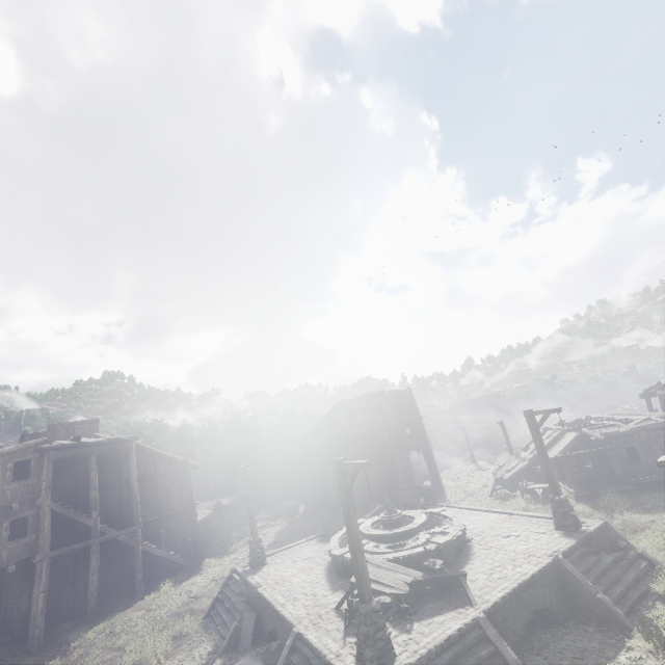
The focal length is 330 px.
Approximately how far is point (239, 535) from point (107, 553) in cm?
920

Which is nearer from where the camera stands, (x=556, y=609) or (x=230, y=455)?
(x=556, y=609)

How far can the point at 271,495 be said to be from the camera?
4347 cm

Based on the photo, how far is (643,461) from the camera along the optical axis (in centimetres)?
2120

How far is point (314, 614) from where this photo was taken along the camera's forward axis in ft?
36.2

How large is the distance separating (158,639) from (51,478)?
10464 millimetres

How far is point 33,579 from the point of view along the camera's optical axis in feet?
59.5

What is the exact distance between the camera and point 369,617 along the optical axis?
27.7 ft

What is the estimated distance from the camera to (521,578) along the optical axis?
1048cm

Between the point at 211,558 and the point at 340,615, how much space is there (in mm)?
17192

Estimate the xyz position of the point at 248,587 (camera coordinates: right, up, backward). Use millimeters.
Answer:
(-3654, -11142, -14523)

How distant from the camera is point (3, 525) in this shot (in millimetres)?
16562

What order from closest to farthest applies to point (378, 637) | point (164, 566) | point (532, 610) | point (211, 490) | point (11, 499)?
point (378, 637) → point (532, 610) → point (11, 499) → point (164, 566) → point (211, 490)

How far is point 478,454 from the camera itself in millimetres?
61000

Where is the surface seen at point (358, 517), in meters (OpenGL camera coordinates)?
(1.58, -11.09, -19.88)

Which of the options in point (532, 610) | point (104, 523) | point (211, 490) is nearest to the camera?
point (532, 610)

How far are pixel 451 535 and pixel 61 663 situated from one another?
18053 mm

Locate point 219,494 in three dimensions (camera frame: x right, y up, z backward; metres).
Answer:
(-17.39, -24.92, -51.28)

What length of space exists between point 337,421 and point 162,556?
70.8ft

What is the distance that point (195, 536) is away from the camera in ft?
83.7

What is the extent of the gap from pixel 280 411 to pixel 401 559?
29473 millimetres

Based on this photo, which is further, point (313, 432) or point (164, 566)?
point (313, 432)

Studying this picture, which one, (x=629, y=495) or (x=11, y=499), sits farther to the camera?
(x=629, y=495)
